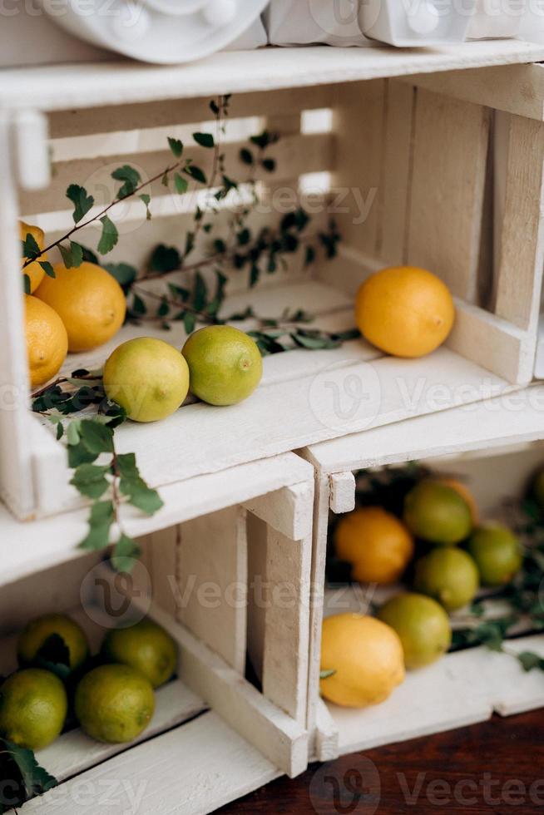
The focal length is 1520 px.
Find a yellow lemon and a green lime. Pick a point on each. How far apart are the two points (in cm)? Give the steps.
Yellow lemon: pixel (404, 311), depth ≈ 113.0 cm
Green lime: pixel (146, 378), depth ≈ 102.4 cm
Difference across the image ≈ 19.1 cm
Depth difference = 113.0 − 102.4 = 10.6 cm
Total distance = √(difference across the image² + depth difference²) = √(19.1² + 10.6²) = 21.8 cm
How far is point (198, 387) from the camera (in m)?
1.06
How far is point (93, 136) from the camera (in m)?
1.15
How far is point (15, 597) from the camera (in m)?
1.25
